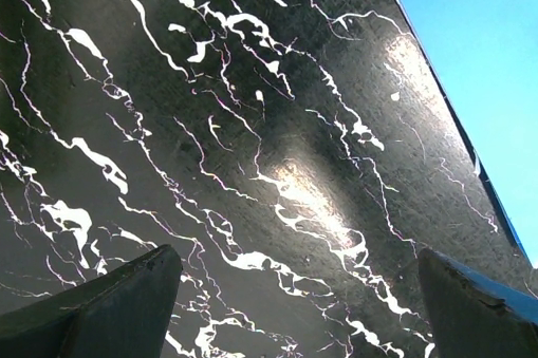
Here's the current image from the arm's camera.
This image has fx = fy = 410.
**Question:** Looking at the image, is the blue folder situated on the gripper's left or right?
**Answer:** right

**Question:** How far should the end effector advance along its axis to be level with the blue folder (cm)? Number only.
**Answer:** 16.0

